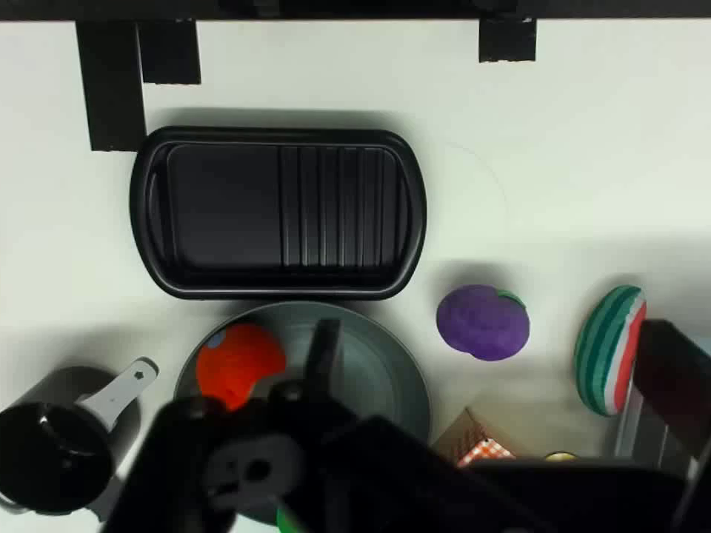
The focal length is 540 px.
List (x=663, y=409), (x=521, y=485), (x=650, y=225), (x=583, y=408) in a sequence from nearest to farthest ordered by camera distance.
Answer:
1. (x=521, y=485)
2. (x=663, y=409)
3. (x=650, y=225)
4. (x=583, y=408)

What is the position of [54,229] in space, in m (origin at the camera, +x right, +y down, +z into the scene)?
(-0.279, -0.034, 0.520)

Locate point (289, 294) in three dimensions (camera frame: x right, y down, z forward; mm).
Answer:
(-61, 26, 508)

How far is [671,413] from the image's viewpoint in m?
0.135

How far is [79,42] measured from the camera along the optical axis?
472mm

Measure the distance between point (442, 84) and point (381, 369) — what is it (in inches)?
11.00

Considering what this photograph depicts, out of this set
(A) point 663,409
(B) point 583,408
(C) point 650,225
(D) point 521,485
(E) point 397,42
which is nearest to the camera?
(D) point 521,485

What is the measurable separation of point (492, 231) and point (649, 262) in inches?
6.28

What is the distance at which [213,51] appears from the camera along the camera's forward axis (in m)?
0.471

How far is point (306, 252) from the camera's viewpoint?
0.515 metres

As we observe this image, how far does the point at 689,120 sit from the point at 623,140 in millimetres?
61

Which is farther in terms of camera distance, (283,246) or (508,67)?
(283,246)

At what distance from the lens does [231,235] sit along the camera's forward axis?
51.2 centimetres

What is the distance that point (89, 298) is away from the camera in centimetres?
53.8

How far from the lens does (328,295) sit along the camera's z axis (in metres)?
0.509

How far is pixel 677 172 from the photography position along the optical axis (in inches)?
19.34

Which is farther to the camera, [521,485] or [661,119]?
[661,119]

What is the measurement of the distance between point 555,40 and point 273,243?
0.308 m

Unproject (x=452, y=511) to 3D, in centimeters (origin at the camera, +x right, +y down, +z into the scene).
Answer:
(1.3, 3.4, 7.4)

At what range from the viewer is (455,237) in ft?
1.682

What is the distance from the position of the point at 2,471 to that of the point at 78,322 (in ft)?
0.476

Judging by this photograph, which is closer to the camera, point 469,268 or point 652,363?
point 652,363

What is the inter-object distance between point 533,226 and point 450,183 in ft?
0.295
